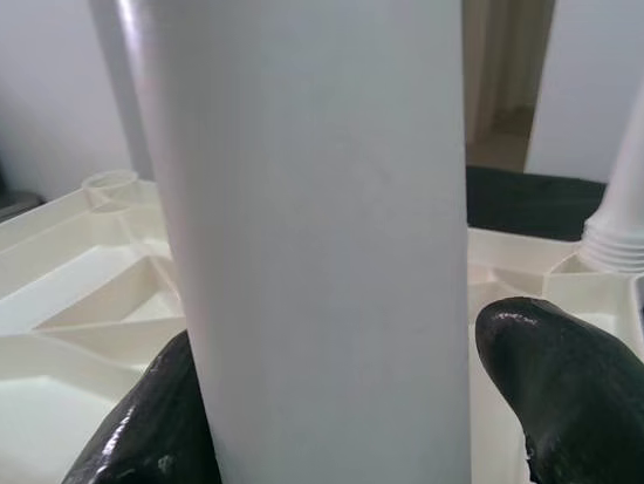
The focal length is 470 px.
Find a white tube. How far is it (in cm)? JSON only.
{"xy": [303, 120], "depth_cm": 5.4}
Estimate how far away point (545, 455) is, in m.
0.072
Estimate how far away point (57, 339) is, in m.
0.304
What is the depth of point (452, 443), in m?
0.072
